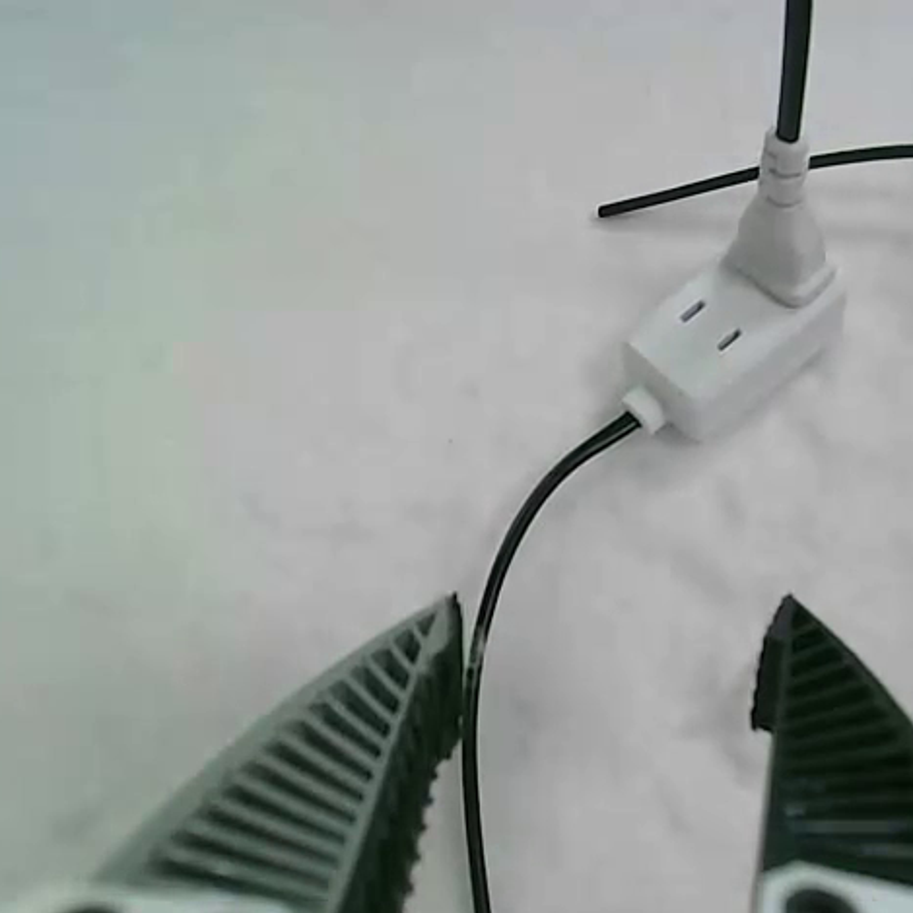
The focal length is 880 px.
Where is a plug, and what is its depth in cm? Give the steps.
Position in the image: (744, 325)
Edges: (703, 270), (820, 350)
Apparent size = √((820 − 703)² + (350 − 270)²) = 142 px
True size ≈ 3.4 cm
Depth = focal length × true size ÷ apparent size = 880 × 3.4 ÷ 142 = 21.1 cm
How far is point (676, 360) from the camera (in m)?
0.201
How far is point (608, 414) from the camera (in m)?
0.215
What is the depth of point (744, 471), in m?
0.201
